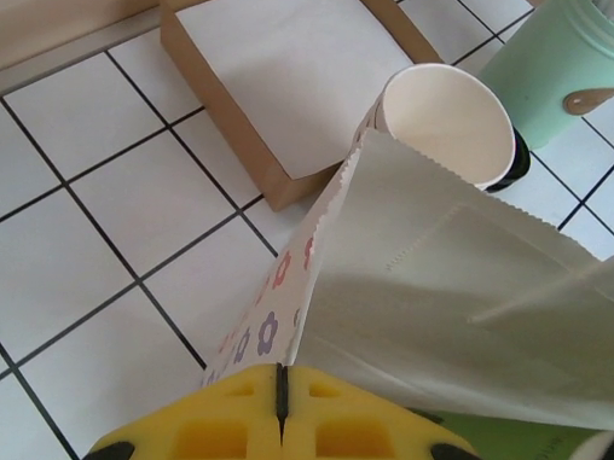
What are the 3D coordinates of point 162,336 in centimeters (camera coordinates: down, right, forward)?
(7.8, -10.6, 34.6)

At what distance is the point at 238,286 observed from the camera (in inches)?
14.78

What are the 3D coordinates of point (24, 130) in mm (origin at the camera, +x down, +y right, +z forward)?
(-81, -231, 372)

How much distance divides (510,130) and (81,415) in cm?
33.4

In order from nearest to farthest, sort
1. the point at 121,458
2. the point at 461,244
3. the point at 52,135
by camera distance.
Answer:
the point at 121,458 → the point at 461,244 → the point at 52,135

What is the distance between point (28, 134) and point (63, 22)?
0.12m

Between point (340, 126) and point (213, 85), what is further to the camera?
point (340, 126)

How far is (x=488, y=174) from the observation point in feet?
0.98

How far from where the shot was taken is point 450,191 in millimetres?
134

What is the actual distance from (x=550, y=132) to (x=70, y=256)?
46.0 centimetres

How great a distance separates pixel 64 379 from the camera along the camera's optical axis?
0.32 metres

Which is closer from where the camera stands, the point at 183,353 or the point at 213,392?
the point at 213,392

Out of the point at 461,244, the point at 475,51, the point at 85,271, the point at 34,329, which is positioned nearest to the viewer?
the point at 461,244

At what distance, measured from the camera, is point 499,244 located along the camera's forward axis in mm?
147

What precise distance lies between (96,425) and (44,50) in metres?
0.32

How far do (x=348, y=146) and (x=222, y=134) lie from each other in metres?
0.11

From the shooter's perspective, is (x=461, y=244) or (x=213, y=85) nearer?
(x=461, y=244)

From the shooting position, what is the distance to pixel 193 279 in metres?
0.37

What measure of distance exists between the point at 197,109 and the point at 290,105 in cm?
8.5

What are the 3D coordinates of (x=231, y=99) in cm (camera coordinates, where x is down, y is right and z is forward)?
(-10.5, -6.1, 38.0)

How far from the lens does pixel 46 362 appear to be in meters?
0.32

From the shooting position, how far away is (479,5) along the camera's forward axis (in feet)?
1.94

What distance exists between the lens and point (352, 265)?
0.17m
